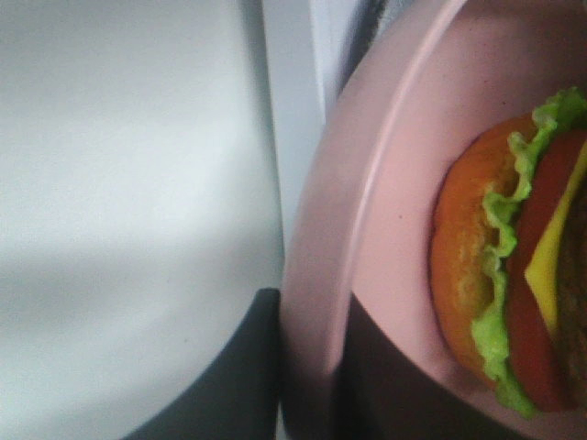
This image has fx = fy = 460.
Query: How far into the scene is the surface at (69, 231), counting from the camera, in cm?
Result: 15.2 cm
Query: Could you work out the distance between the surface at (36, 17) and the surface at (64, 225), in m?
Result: 0.066 m
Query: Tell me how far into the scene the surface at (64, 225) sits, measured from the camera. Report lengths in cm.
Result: 15.1 cm
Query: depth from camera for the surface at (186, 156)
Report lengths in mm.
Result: 177 mm
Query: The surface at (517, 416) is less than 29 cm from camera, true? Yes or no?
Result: yes
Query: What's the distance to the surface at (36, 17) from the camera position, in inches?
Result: 5.8 in
